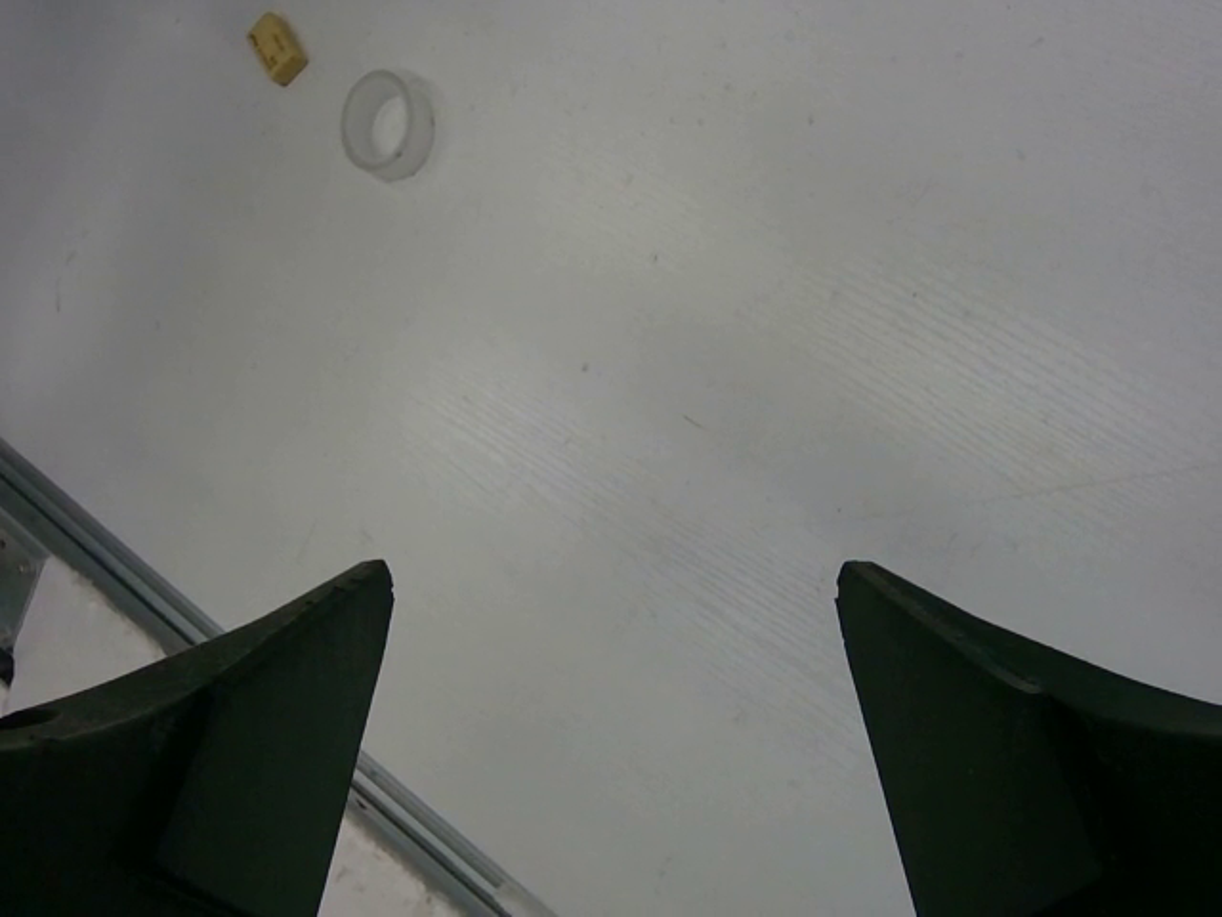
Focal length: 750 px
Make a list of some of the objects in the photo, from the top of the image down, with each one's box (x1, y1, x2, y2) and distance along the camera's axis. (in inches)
- small yellow block: [248, 13, 307, 86], 16.8 in
- clear plastic ring: [342, 71, 433, 181], 16.4 in

